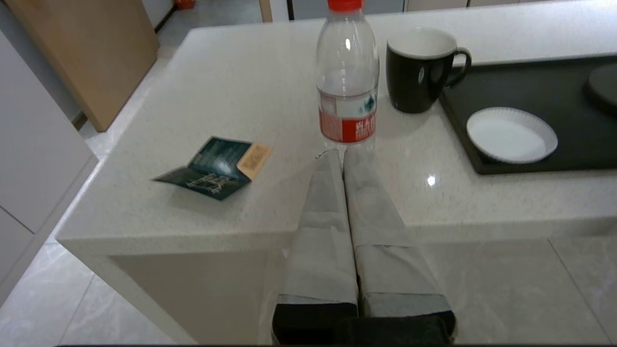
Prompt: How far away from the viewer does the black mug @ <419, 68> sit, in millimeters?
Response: 424

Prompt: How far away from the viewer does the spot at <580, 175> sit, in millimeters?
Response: 378

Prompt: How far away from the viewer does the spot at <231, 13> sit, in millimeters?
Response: 3491

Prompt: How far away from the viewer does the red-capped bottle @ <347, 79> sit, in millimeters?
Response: 307

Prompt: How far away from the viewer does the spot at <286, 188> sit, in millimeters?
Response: 403

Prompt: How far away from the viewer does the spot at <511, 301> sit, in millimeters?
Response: 1077

